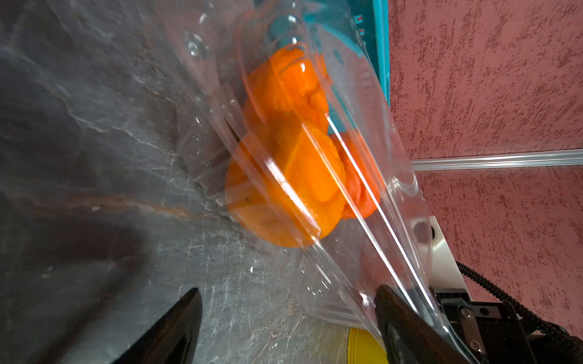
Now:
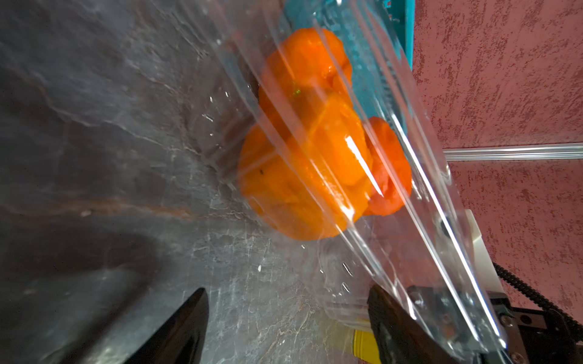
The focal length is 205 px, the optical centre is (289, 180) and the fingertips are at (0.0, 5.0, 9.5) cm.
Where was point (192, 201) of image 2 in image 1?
[188, 201]
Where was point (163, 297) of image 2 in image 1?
[161, 290]
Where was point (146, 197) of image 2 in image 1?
[148, 197]
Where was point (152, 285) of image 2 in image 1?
[152, 279]
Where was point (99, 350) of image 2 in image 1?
[103, 336]
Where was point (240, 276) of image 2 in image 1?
[233, 275]
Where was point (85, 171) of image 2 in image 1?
[97, 171]
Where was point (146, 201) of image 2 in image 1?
[148, 200]
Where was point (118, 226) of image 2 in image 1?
[123, 221]
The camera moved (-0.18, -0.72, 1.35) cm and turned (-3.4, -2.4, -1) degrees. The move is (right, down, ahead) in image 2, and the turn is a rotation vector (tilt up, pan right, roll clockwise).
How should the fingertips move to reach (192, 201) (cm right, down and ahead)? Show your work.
Same point in image 1: (188, 201)
Lens distortion: small
Without the rotation = (188, 201) rotated by (3.4, 2.4, 1) degrees = (199, 187)
Shift in y = 187 - 201 = -14 px
Pixels from centre = 187 - 180 = 7 px
Depth = (focal length × move down - pixels from centre × move ahead) / shift = (205 × (-0.72) - 7 × 1.35) / (-14) = (-147.6 - 9.45) / (-14) = -157.05 / (-14) = 11.2 cm
Right of the camera = (x - centre x) × depth / focal length = (192 - 289) × 11.2 / 205 = -5.3 cm
Down from the camera = (y - centre y) × depth / focal length = (201 - 180) × 11.2 / 205 = 1.1 cm
From the fingertips = (right, down, depth) - fingertips = (-5.3, 1.1, 11.2) - (0.0, 5.0, 9.5) = (-5.3, -3.9, 1.7) cm
Between the fingers? no
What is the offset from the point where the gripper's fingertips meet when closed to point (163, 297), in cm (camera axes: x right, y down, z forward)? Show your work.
Same point in image 1: (161, 290)
Lens distortion: small
Without the rotation = (161, 290) rotated by (3.4, 2.4, 1) degrees = (174, 270)
Shift in y = 270 - 297 = -27 px
Pixels from centre = 270 - 180 = 90 px
Depth = (focal length × move down - pixels from centre × move ahead) / shift = (205 × (-0.72) - 90 × 1.35) / (-27) = (-147.6 - 121.5) / (-27) = -269.1 / (-27) = 10.0 cm
Right of the camera ≈ -6.2 cm
Down from the camera ≈ 5.4 cm
From the fingertips = (right, down, depth) - fingertips = (-6.2, 5.4, 10.0) - (0.0, 5.0, 9.5) = (-6.2, 0.4, 0.5) cm
Between the fingers? no
